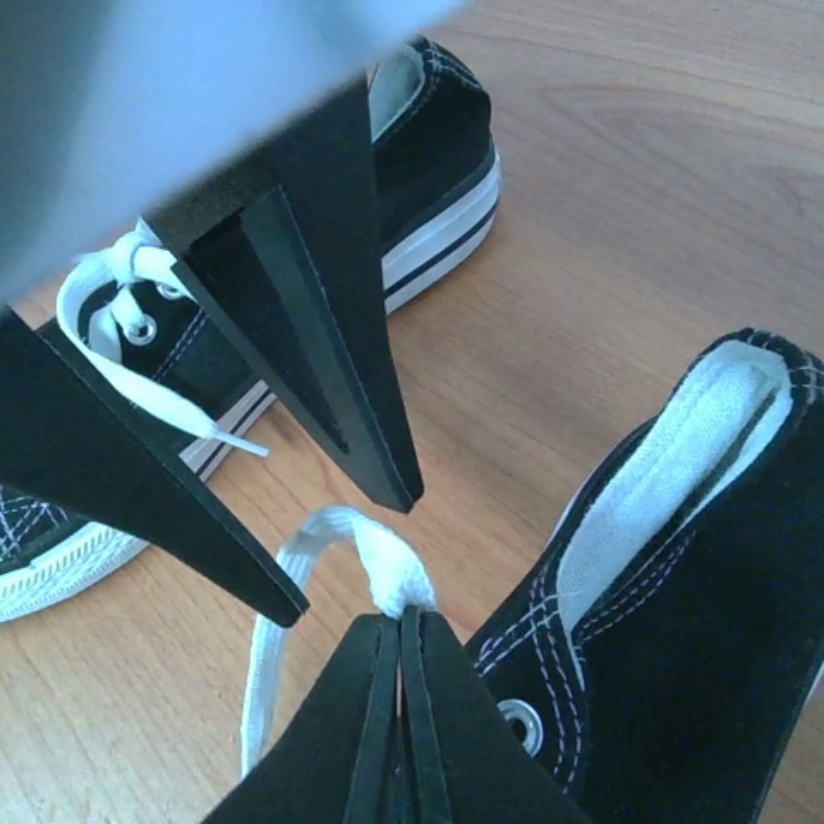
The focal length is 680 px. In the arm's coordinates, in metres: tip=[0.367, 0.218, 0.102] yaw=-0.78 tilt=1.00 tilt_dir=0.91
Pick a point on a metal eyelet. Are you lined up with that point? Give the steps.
Metal eyelet: at (533, 728)
Spot straight below the gripper: (397, 649)
Gap right in the picture ≈ 0.018 m
Gap up in the picture ≈ -0.008 m
Picture right, in the arm's axes = (cos(yaw), sin(yaw)) = (cos(-0.78), sin(-0.78)) = (0.711, -0.703)
Picture up, in the arm's axes = (-sin(yaw), cos(yaw)) = (0.703, 0.711)
Move = gap right × picture right + gap up × picture up = 0.018 × (0.711, -0.703) + (-0.008) × (0.703, 0.711) = (0.007, -0.018) m
Target = tip + move = (0.367, 0.218) + (0.007, -0.018) = (0.374, 0.200) m
Length of the move = √(0.007² + (-0.018)²) = 0.019 m
Lined up (within 0.02 m)? 0.019 < 0.02, so yes
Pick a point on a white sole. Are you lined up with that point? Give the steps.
White sole: at (98, 548)
Spot straight below the gripper: (397, 649)
Gap right in the picture ≈ -0.104 m
Gap up in the picture ≈ 0.046 m
Picture right, in the arm's axes = (cos(yaw), sin(yaw)) = (cos(-0.78), sin(-0.78)) = (0.711, -0.703)
Picture up, in the arm's axes = (-sin(yaw), cos(yaw)) = (0.703, 0.711)
Move = gap right × picture right + gap up × picture up = -0.104 × (0.711, -0.703) + 0.046 × (0.703, 0.711) = (-0.042, 0.106) m
Target = tip + move = (0.367, 0.218) + (-0.042, 0.106) = (0.325, 0.324) m
Length of the move = √((-0.042)² + 0.106²) = 0.114 m
Lined up (within 0.02 m)? 0.114 ≥ 0.02, so no
